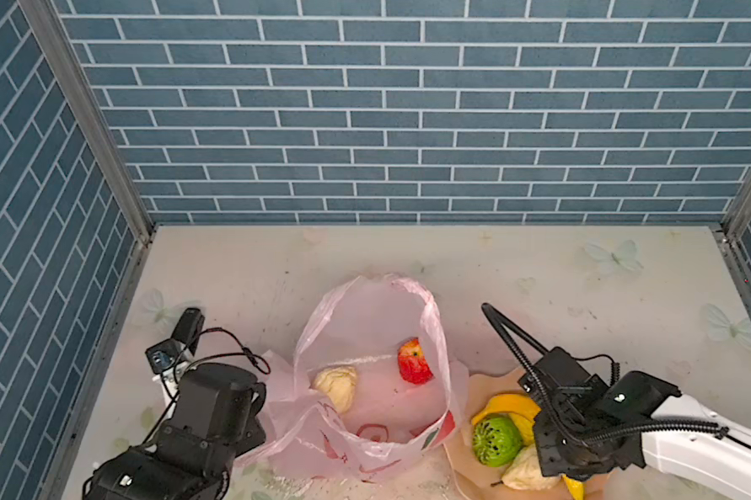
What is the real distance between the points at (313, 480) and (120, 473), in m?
0.43
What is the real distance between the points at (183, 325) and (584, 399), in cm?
69.6
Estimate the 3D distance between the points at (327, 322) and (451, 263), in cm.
40.1
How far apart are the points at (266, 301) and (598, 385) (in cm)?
65.0
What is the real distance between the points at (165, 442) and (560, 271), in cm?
81.4
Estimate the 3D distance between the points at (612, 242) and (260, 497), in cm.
79.3
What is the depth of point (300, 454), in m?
0.85
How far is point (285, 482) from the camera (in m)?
0.90
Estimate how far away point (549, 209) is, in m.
1.25
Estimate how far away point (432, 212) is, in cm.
126.0
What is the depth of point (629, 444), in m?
0.59
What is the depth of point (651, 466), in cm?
57.8
